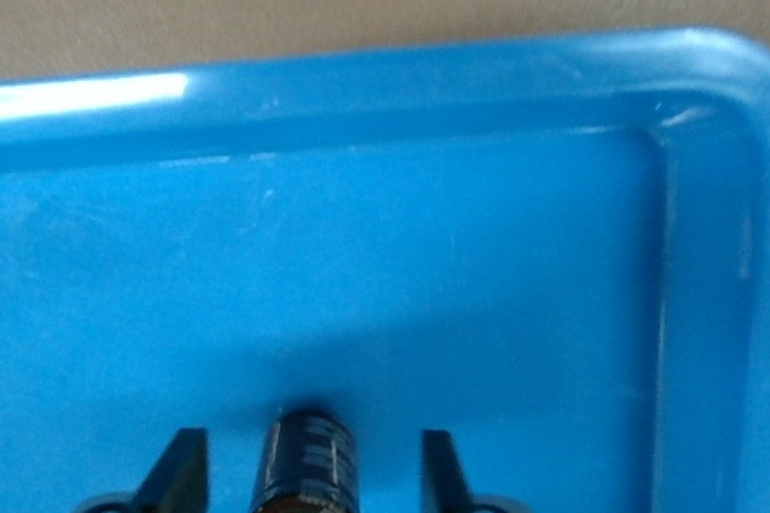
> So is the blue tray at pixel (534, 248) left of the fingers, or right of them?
Right
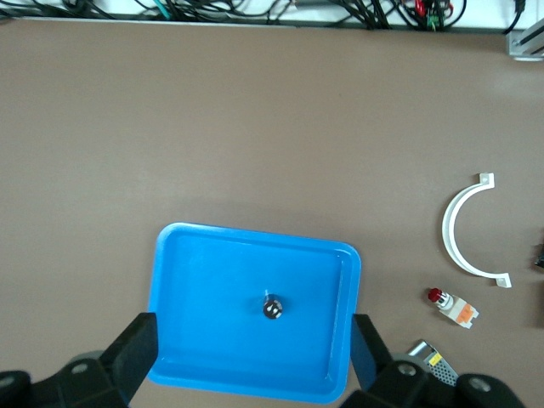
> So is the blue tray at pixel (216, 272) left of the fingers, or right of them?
Left
